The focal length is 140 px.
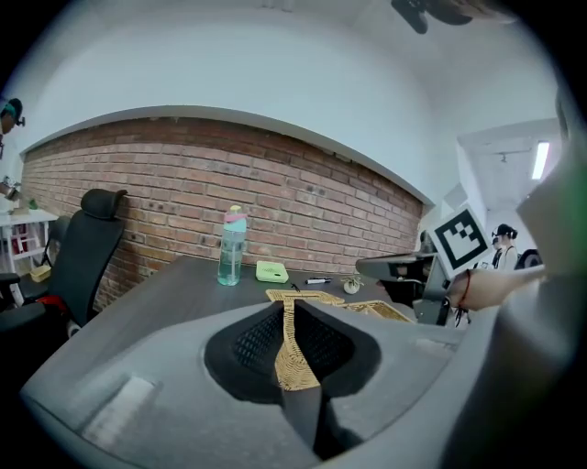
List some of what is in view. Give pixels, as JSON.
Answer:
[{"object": "lid", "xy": [307, 296]}]

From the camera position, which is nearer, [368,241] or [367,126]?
[367,126]

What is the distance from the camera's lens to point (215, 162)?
0.574 metres

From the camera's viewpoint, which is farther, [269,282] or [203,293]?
[269,282]

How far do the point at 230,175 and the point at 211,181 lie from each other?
0.097 m

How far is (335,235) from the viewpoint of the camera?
78.2 centimetres

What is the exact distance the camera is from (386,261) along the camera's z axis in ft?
0.554

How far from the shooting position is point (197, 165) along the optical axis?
0.553 meters

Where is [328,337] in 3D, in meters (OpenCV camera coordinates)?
(0.021, 0.060, 0.066)

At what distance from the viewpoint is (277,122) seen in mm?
508

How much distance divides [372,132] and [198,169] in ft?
3.097

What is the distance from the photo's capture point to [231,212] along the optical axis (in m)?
0.423

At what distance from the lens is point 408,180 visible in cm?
72.4

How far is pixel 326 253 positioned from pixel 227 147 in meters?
0.768

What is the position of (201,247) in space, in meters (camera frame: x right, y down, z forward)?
(-0.441, 0.076, 0.605)

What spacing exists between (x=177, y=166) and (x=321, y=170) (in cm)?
74.5

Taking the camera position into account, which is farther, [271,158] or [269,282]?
[271,158]

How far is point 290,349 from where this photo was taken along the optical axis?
0.157 m
